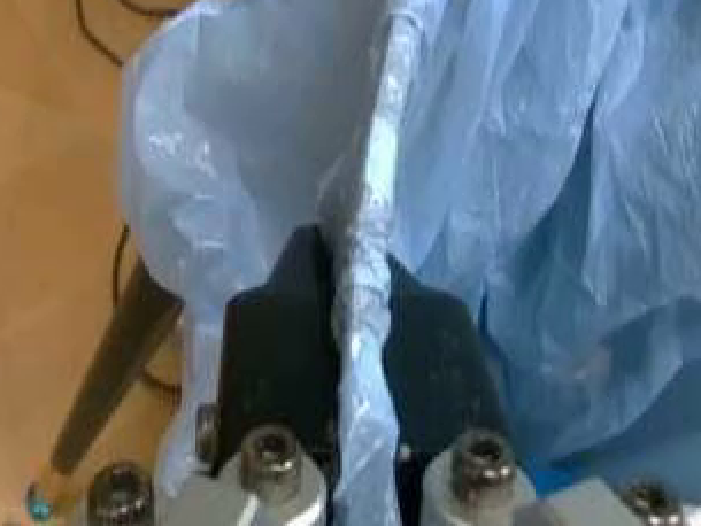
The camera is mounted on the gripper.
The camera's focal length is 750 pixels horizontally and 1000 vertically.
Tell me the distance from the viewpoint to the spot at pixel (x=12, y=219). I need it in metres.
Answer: Approximately 0.879 m.
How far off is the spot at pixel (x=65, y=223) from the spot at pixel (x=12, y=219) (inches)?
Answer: Approximately 2.5 in.
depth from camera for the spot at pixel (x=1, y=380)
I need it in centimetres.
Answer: Approximately 81.0 cm.
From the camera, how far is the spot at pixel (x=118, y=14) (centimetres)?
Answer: Approximately 105.9 cm.
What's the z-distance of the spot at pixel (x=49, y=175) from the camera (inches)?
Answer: Approximately 36.3 in.
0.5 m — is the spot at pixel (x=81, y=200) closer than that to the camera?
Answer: No.
